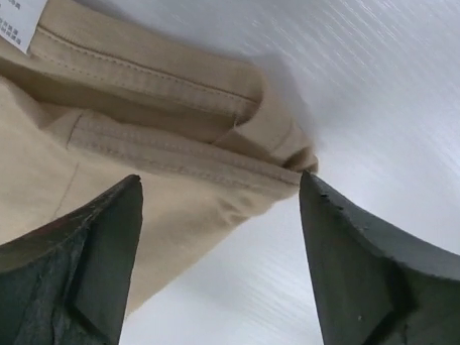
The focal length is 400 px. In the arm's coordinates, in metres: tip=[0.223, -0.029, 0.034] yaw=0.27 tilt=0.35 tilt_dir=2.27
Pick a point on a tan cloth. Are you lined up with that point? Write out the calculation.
Tan cloth: at (20, 137)
Spot straight below the gripper: (226, 165)
Offset right in the image ≈ -0.094 m
Offset up in the image ≈ -0.001 m
Image right, in the arm's axes = (cos(yaw), sin(yaw)) = (cos(0.27), sin(0.27)) = (0.964, 0.267)
Image up, in the arm's axes = (-sin(yaw), cos(yaw)) = (-0.267, 0.964)
Move = offset right · image right + offset up · image up = -0.094 · (0.964, 0.267) + (-0.001) · (-0.267, 0.964) = (-0.090, -0.026) m
New position = tip + move = (0.223, -0.029) + (-0.090, -0.026) = (0.133, -0.055) m
Distance to move = √((-0.090)² + (-0.026)²) = 0.094 m
Lined up (within 0.02 m)? 0.094 ≥ 0.02, so no
